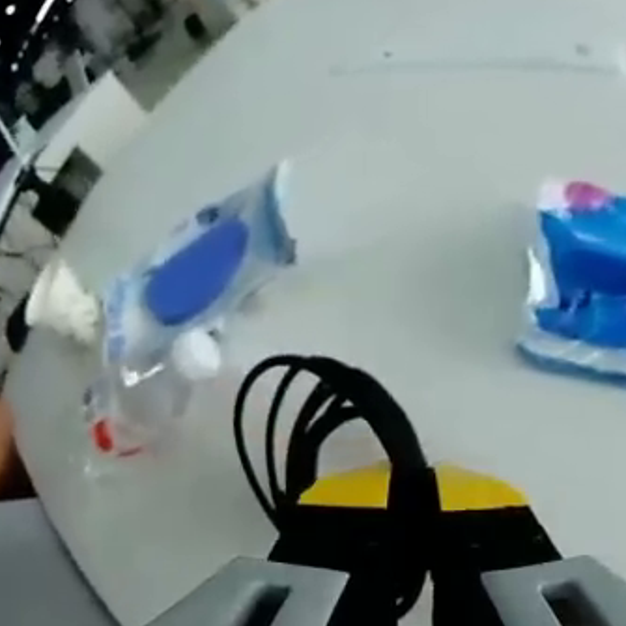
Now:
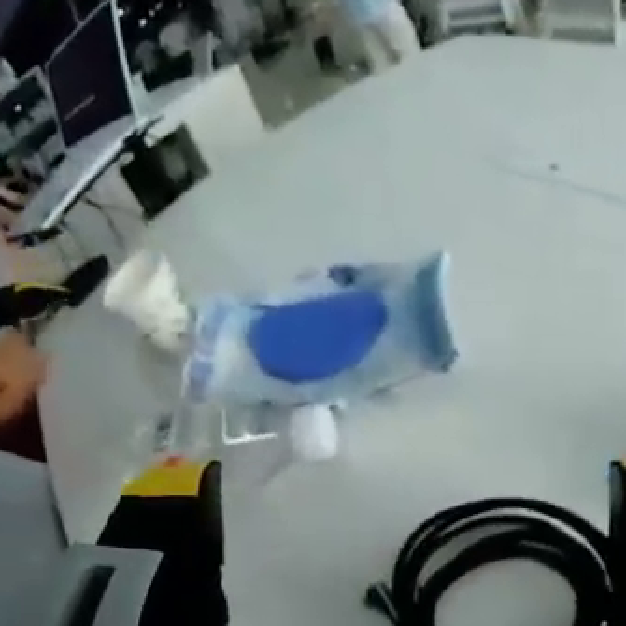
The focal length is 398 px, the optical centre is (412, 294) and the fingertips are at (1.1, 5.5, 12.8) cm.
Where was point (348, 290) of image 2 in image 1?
[214, 226]
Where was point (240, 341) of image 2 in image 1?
[139, 306]
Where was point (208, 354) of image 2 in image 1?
[117, 328]
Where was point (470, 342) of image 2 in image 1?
[322, 231]
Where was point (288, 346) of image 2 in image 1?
[175, 294]
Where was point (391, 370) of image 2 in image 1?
[253, 279]
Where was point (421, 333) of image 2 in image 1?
[270, 236]
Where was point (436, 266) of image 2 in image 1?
[275, 174]
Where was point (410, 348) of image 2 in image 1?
[265, 254]
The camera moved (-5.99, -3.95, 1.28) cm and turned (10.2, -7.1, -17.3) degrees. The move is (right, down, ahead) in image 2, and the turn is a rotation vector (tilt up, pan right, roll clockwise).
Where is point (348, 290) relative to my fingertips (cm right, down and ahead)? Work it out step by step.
Same point in image 1: (214, 226)
Lens distortion: too large to triangulate
Depth by eye ~ 30.9 cm
Right of the camera = (x - centre x) * depth / focal length = (348 - 412) * 30.9 / 398 = -5.0 cm
Down from the camera = (y - centre y) * depth / focal length = (290 - 294) * 30.9 / 398 = -0.3 cm
Offset = (right, down, depth) - fingertips = (-5.0, -0.3, 30.9) - (1.1, 5.5, 12.8) = (-6.1, -5.8, 18.1) cm
If I closed now, would that point be between the fingertips? no
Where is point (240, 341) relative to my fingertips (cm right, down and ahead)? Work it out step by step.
Same point in image 1: (139, 306)
Lens distortion: too large to triangulate
Depth by eye ~ 29.6 cm
Right of the camera ~ -13.8 cm
Down from the camera ~ 3.8 cm
Offset = (right, down, depth) - fingertips = (-13.8, 3.8, 29.6) - (1.1, 5.5, 12.8) = (-14.9, -1.7, 16.8) cm
If I closed now, would that point be between the fingertips? no
